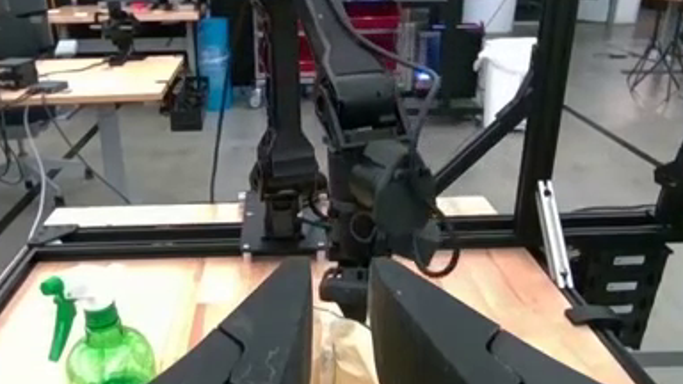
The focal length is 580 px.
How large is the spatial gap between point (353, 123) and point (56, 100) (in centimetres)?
174.2

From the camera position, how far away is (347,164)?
55.9cm

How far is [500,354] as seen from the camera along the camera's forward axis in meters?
0.07

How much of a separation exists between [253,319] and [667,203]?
0.98 metres

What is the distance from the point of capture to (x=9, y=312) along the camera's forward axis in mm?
690

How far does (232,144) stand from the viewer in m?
3.67

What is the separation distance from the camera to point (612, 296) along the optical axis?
0.92m

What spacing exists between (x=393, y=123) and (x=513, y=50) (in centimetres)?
347.0

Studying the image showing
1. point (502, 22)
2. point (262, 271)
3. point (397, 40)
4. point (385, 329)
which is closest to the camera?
point (385, 329)

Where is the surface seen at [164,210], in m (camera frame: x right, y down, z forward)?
(-0.306, 0.032, 0.969)

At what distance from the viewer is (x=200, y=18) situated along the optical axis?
12.519ft

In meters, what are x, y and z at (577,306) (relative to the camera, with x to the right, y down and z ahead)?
(0.286, 0.141, 0.731)

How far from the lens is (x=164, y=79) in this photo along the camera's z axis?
2.23 meters

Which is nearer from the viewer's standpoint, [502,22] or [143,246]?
[143,246]

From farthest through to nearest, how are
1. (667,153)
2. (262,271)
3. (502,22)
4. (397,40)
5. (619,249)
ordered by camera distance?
(502,22) > (397,40) > (667,153) > (619,249) > (262,271)

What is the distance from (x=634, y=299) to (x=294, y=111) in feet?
1.98

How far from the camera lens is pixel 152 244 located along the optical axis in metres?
0.84

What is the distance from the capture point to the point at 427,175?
52.3 cm

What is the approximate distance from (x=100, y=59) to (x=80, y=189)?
30.20 inches

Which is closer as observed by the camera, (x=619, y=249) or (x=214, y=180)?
(x=619, y=249)

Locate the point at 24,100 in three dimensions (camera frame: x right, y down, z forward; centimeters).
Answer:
(-111.6, -32.2, 192.3)

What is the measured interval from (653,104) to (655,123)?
0.56 metres

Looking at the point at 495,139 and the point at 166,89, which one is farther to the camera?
the point at 166,89
